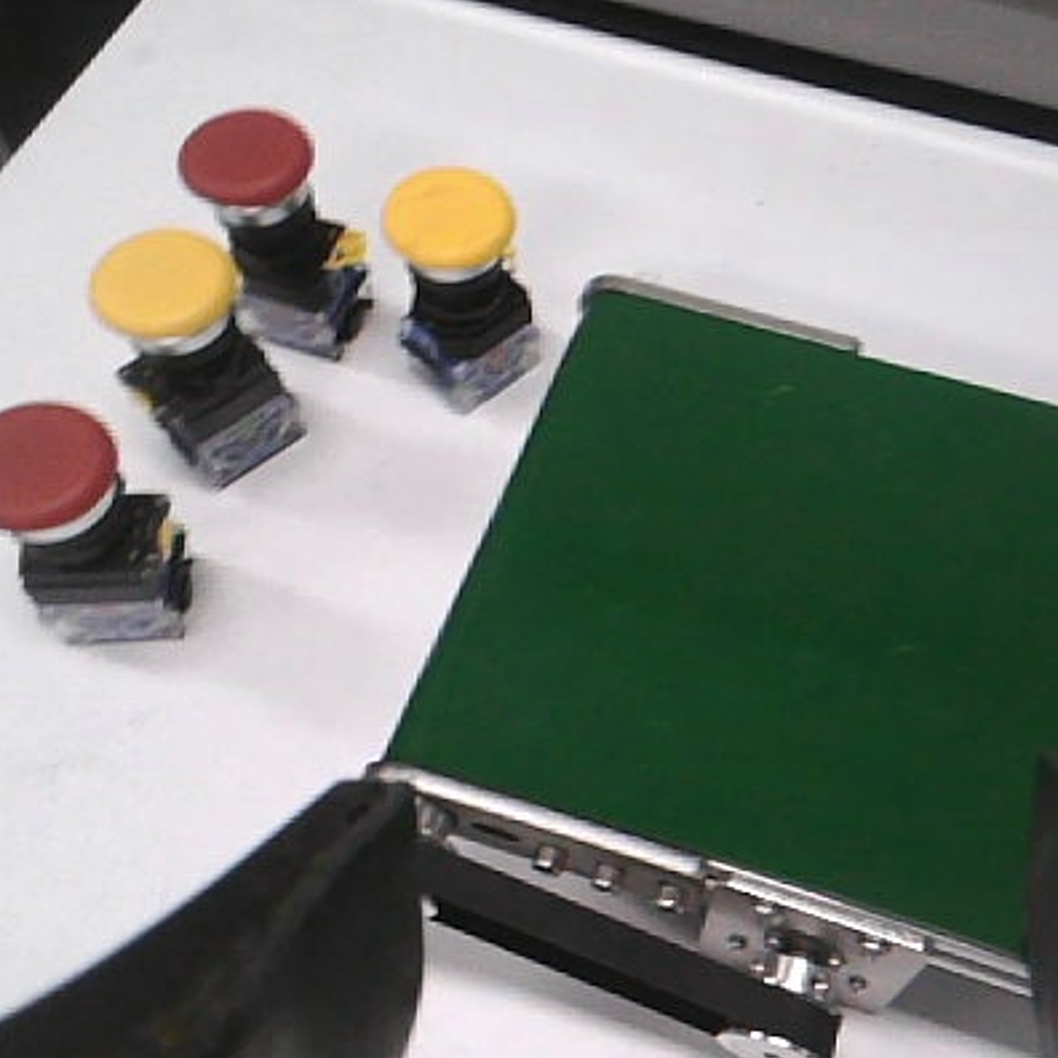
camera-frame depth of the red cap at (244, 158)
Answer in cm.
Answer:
37.7 cm.
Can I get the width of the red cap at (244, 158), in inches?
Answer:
1.5 in.
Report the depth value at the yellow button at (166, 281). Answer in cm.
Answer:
35.3 cm.
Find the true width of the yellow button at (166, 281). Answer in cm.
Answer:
3.7 cm.
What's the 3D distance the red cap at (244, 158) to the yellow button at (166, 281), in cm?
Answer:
4.8 cm.
